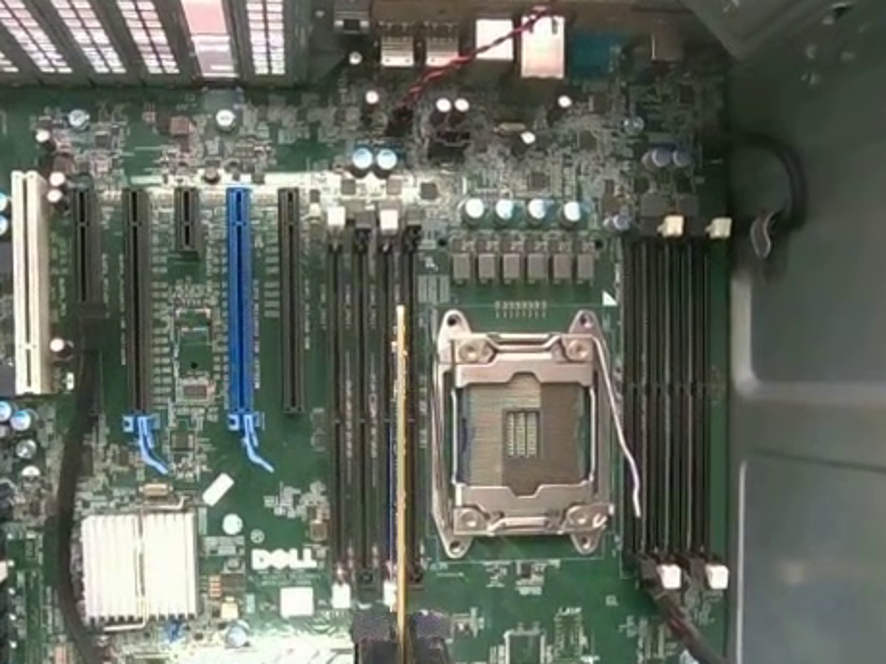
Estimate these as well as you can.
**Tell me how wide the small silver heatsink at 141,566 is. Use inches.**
1.8

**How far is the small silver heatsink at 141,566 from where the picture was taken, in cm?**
30.5

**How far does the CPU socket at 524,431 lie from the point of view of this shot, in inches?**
12.5

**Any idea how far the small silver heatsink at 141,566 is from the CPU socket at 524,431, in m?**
0.166

